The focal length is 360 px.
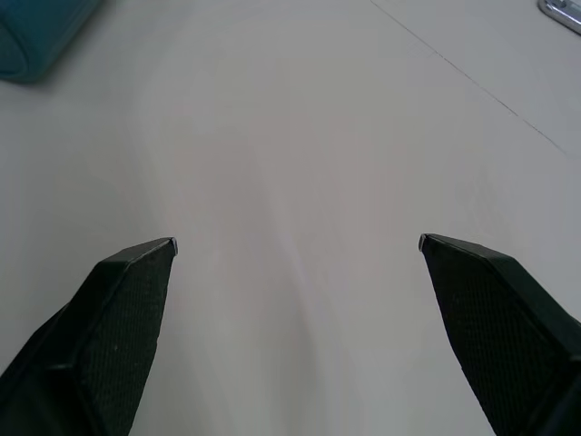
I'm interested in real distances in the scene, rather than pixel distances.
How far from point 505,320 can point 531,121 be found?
28.6 centimetres

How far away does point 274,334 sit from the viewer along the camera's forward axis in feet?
0.54

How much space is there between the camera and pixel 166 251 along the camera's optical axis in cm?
9.4

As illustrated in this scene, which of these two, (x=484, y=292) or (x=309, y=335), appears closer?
(x=484, y=292)

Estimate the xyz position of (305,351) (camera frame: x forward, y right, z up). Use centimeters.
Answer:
(16.5, 0.9, -6.2)

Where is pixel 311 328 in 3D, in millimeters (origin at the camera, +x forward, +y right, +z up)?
(169, 12, -52)

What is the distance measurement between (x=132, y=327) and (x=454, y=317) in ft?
0.24

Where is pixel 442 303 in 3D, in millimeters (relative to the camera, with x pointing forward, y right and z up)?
(90, 40, -22)

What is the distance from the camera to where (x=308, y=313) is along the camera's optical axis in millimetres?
172

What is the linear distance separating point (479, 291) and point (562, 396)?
0.074 feet

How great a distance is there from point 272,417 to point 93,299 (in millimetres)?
115

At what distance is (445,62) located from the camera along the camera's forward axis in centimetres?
28.4

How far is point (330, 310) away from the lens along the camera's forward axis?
0.17 meters

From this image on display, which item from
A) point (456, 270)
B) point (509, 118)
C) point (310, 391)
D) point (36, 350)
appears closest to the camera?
point (36, 350)

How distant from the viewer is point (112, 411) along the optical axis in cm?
6.2

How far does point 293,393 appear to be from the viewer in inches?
6.16

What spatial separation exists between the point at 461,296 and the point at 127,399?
74 millimetres

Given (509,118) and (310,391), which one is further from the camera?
(509,118)

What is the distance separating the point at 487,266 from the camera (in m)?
0.07

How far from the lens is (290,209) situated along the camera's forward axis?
0.622 feet

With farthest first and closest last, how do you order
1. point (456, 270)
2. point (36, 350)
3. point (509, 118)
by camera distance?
point (509, 118) → point (456, 270) → point (36, 350)

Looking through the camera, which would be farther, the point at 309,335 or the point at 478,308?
the point at 309,335
